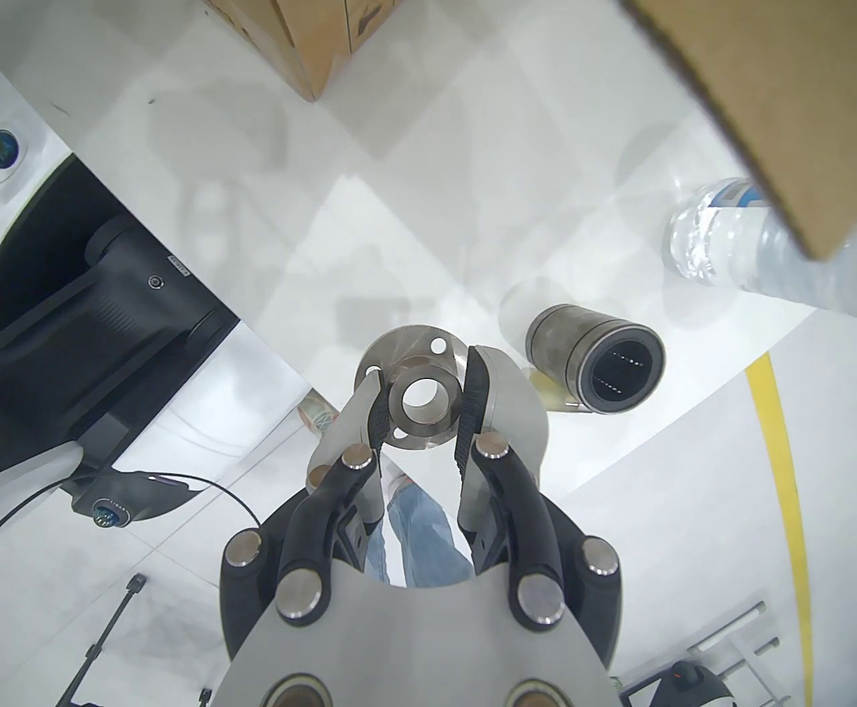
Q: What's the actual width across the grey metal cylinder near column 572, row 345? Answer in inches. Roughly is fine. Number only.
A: 2
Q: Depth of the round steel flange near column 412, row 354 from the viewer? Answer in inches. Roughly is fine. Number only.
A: 5
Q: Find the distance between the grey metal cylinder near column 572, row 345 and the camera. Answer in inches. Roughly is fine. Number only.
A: 7
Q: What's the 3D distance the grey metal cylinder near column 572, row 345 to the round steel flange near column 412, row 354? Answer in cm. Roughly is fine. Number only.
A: 10
